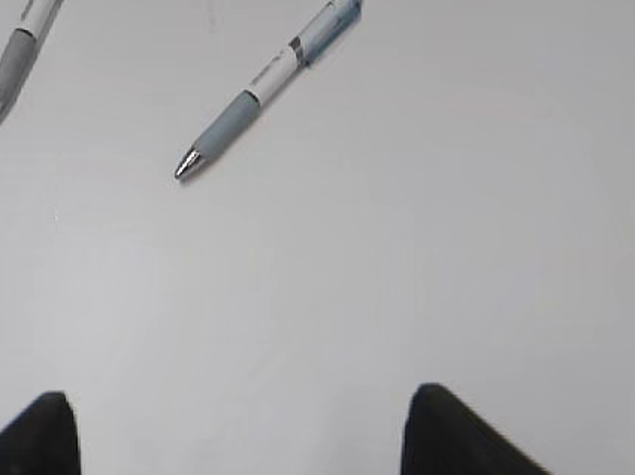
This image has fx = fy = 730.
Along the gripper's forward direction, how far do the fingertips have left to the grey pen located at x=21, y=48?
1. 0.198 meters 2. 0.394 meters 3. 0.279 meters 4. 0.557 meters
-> 3. 0.279 meters
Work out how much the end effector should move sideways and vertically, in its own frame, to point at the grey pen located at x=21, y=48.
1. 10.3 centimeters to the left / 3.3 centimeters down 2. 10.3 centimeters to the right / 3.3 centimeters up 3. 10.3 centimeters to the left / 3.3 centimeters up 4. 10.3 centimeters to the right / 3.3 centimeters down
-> 3. 10.3 centimeters to the left / 3.3 centimeters up
